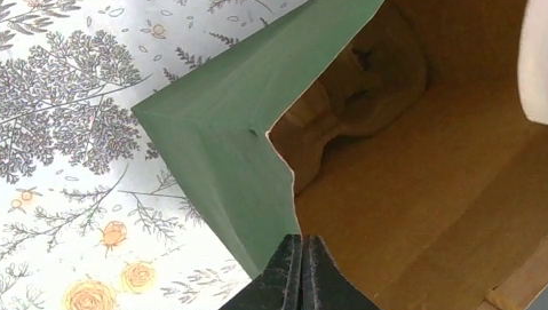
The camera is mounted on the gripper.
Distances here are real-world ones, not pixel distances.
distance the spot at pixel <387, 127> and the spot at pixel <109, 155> ~21.1 centimeters
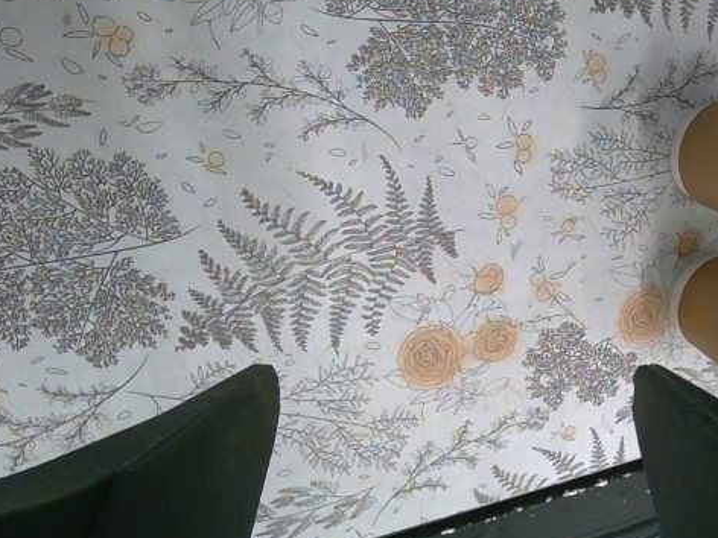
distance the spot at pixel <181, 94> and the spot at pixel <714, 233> ~32.8 centimeters
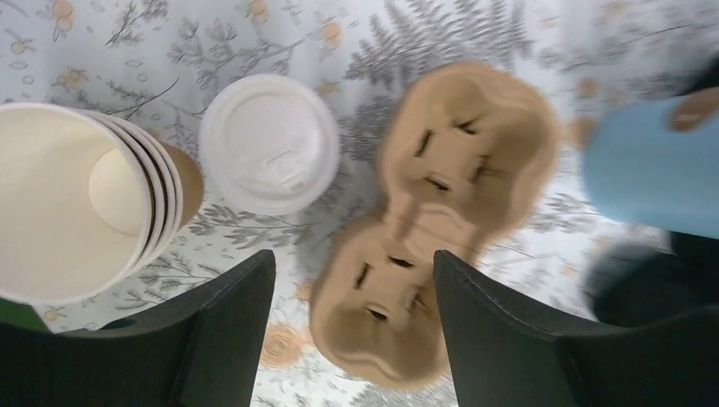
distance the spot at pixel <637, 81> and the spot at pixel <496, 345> ~34.6 centimeters
